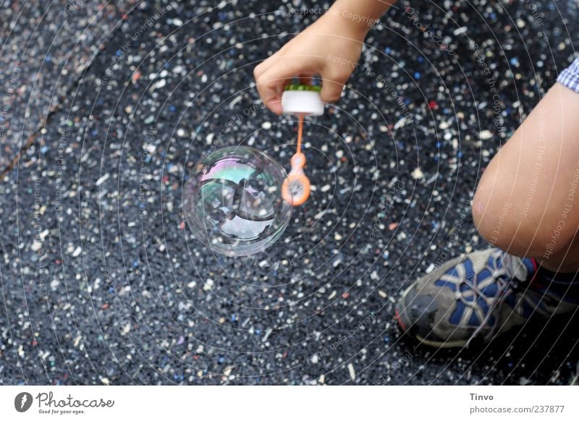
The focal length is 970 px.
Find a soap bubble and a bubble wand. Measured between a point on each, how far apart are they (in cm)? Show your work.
Soap bubble: at (237, 201), depth ≈ 86.6 cm
Bubble wand: at (300, 108), depth ≈ 81.3 cm
Gap in the image plane ≈ 9.6 cm
Depth gap = 86.6 − 81.3 = 5.3 cm
Distance = √(gap in the image plane² + depth gap²) = √(9.6² + 5.3²) = 11.0 cm
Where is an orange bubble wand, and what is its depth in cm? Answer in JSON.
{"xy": [297, 174], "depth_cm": 93.5}
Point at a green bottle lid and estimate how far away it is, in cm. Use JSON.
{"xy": [303, 87], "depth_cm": 81.3}
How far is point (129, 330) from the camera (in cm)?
94.6
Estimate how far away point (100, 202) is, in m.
0.99
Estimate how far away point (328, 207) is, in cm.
99.6
